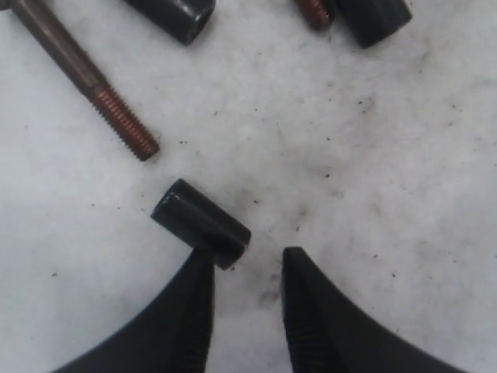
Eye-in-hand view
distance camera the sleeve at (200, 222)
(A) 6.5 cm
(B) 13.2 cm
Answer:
B
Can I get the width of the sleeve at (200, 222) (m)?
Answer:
0.017 m
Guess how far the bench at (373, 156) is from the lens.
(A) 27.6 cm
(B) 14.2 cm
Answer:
B
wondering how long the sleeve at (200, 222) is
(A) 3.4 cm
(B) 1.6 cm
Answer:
A
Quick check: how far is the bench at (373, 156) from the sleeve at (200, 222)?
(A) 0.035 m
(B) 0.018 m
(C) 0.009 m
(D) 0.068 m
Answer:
D
